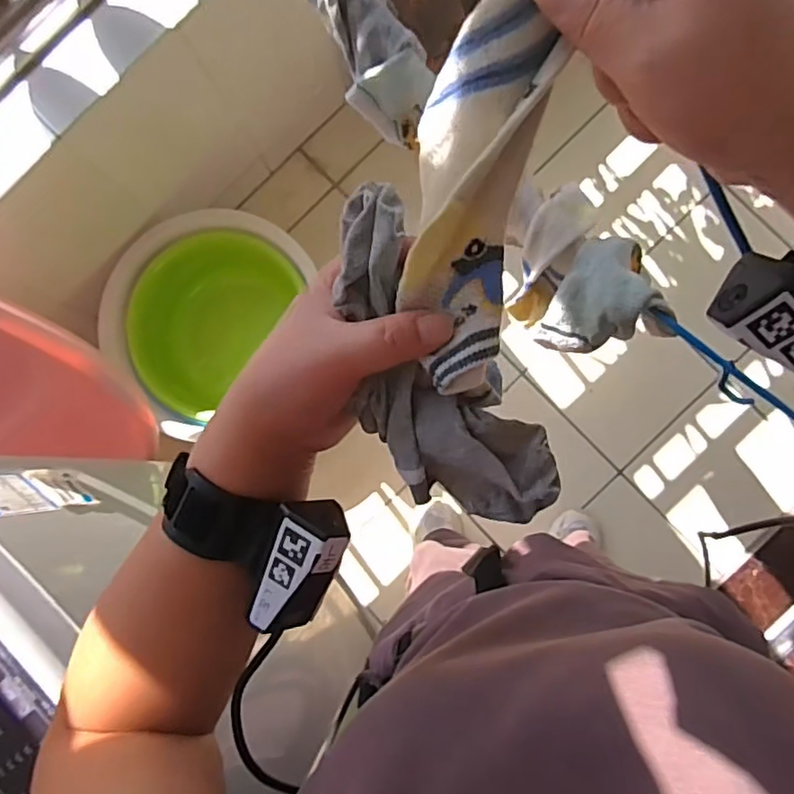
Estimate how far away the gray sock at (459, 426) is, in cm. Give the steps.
Edges: (344, 209), (536, 516)
Real size ≈ 16.9 cm
Size in the image = √((536 - 344)² + (516 - 209)²) = 362 px
Focal length ≈ 620 px
Depth = focal length · real size / size in the image = 620 · 16.9 / 362 = 28.9 cm
